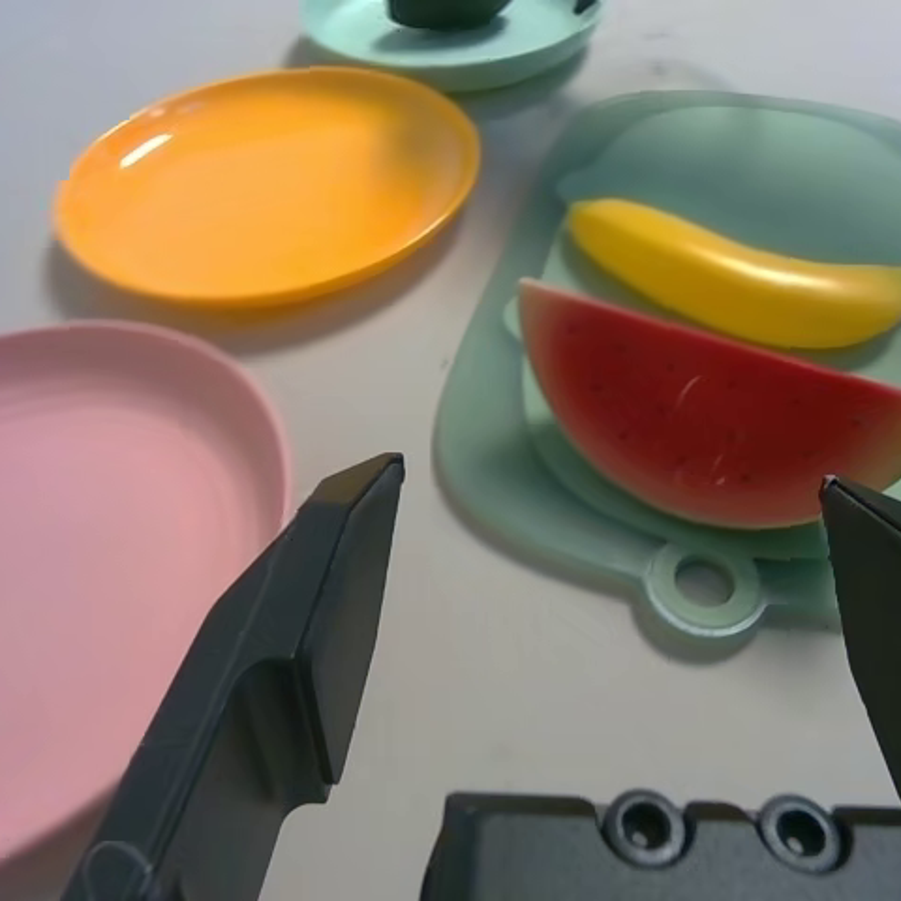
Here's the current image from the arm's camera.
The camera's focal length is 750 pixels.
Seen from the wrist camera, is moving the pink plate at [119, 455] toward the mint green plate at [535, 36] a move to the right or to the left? right
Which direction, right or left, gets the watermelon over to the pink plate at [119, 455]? left
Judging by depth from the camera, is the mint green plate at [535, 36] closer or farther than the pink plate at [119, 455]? farther
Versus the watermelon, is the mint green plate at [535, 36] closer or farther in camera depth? farther
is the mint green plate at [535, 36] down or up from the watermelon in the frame up
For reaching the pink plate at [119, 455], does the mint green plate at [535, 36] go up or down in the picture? down
